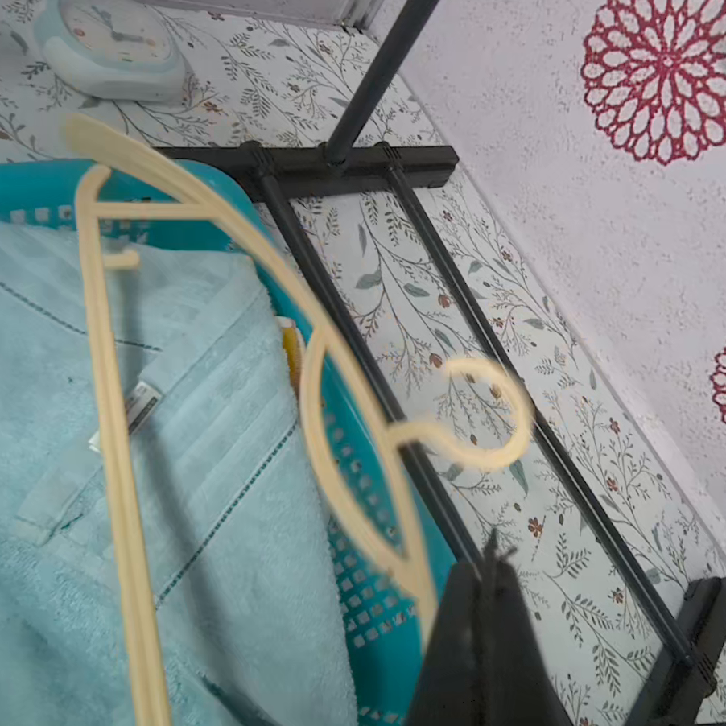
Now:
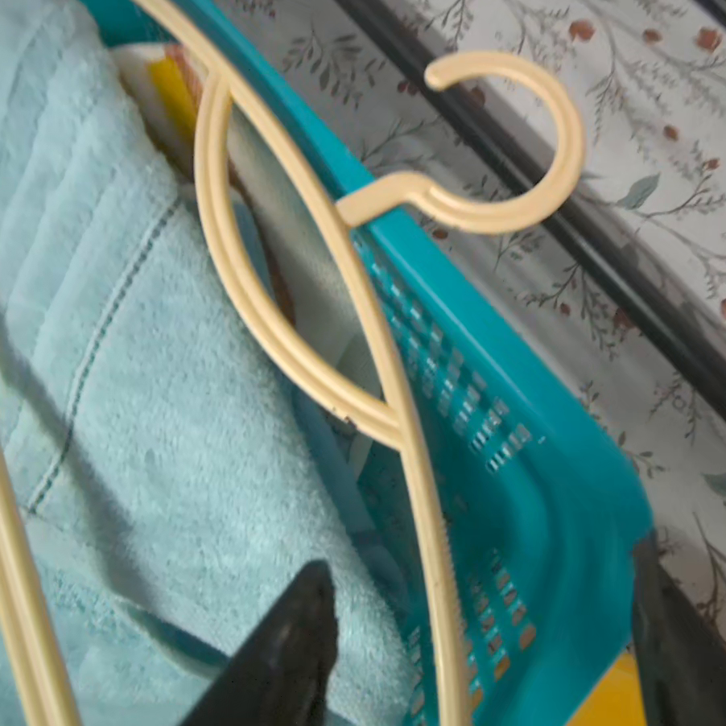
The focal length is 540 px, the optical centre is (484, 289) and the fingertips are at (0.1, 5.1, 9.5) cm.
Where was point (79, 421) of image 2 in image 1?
[213, 542]
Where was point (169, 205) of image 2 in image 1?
[294, 417]
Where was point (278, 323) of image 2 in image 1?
[348, 499]
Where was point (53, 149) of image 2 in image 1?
[241, 363]
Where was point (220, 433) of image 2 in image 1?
[301, 568]
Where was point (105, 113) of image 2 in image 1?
[278, 355]
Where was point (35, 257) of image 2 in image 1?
[216, 428]
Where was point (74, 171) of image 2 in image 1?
[253, 382]
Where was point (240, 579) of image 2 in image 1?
[292, 666]
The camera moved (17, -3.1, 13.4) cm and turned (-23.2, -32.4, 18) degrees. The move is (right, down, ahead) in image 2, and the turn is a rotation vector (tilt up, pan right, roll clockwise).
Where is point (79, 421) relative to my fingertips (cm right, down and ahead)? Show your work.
Same point in image 1: (213, 542)
Lens distortion: small
Without the rotation = (213, 542) rotated by (23.2, 32.4, -18) degrees = (590, 310)
Parallax in x = 590 - 79 = 511 px
Pixels from centre = 590 - 484 = 106 px
Depth = (focal length · move right - pixels from centre · move ahead) / parallax = (540 · 17 - 106 · 13.4) / 511 = (9180 - 1420.4) / 511 = 7759.6 / 511 = 15.2 cm
Right of the camera ≈ -11.4 cm
Down from the camera ≈ 3.5 cm
Offset = (right, down, depth) - fingertips = (-11.4, 3.5, 15.2) - (0.1, 5.1, 9.5) = (-11.5, -1.6, 5.7) cm
Would closing now pinch that exact spot? no
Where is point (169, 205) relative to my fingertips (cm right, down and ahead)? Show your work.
Same point in image 1: (294, 417)
Lens distortion: small
Without the rotation = (294, 417) rotated by (23.2, 32.4, -18) degrees = (621, 194)
Parallax in x = 621 - 169 = 452 px
Pixels from centre = 621 - 484 = 137 px
Depth = (focal length · move right - pixels from centre · move ahead) / parallax = (540 · 17 - 137 · 13.4) / 452 = (9180 - 1835.8) / 452 = 7344.2 / 452 = 16.2 cm
Right of the camera = (x - centre x) · depth / focal length = (169 - 484) · 16.2 / 540 = -9.4 cm
Down from the camera = (y - centre y) · depth / focal length = (205 - 289) · 16.2 / 540 = -2.5 cm
Offset = (right, down, depth) - fingertips = (-9.4, -2.5, 16.2) - (0.1, 5.1, 9.5) = (-9.5, -7.6, 6.7) cm
Would closing now pinch that exact spot? no
